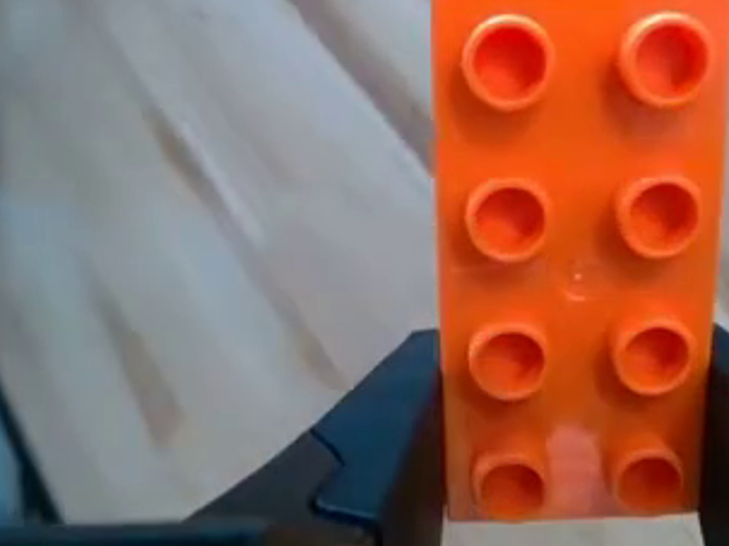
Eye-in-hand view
what is distance of pixel x=61, y=114 to the camera
No need to be exact. Say it as you would aloud.
Forty-six centimetres.
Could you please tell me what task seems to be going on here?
The gripper appears to be grasping or holding a toy building brick.
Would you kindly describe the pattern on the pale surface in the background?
It has blurry, diagonal streaks of tan or brown over a whitish base.
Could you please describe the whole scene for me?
An orange toy building brick with two columns of hollow round studs fills much of the right side of the view, with dark gripper parts on either side of it. Behind it is a blurry, pale surface with brownish diagonal streaks, and there are some dark areas along the lower left edge.
Can you tell if the orange block at pixel x=583, y=246 is more than 20 centimetres away from the camera? (yes/no)
No.
